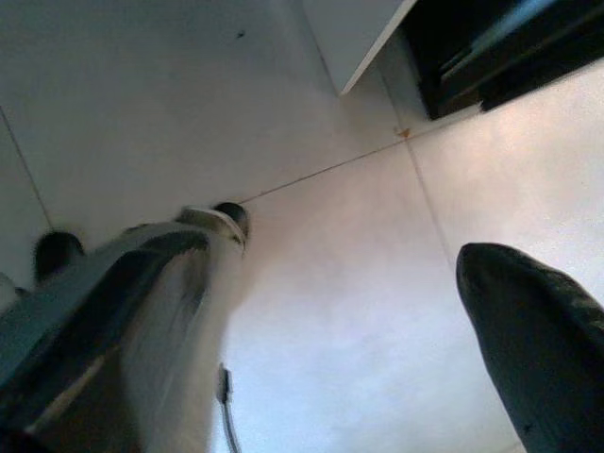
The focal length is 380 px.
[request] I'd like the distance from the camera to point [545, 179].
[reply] 26.9 inches
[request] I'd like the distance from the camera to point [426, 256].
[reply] 25.7 inches
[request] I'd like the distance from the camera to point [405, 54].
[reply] 24.4 inches
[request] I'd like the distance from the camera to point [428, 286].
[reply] 25.9 inches
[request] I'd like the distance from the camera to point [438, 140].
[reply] 25.2 inches
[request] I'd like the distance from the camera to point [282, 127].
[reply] 24.0 inches
